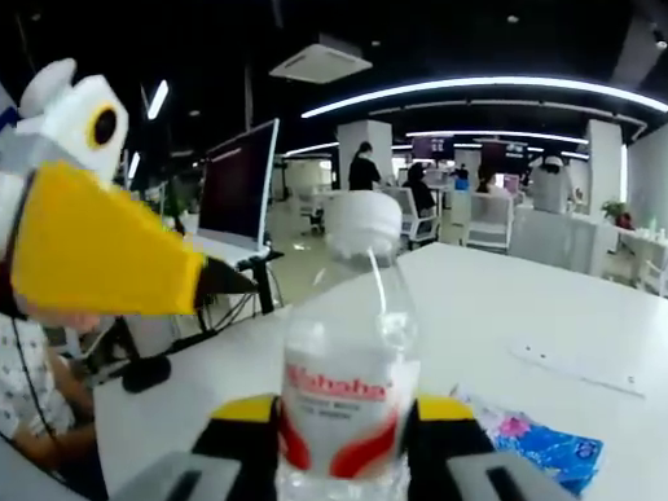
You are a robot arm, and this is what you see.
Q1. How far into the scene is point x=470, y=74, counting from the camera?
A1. 289.4 centimetres.

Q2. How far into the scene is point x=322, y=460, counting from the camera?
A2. 7.3 centimetres.

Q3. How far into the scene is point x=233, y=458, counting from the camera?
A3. 5.3 centimetres.

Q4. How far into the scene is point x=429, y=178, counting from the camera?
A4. 341.3 centimetres.

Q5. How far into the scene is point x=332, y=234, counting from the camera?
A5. 11.5 centimetres.

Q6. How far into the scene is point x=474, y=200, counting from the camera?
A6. 224.0 centimetres.

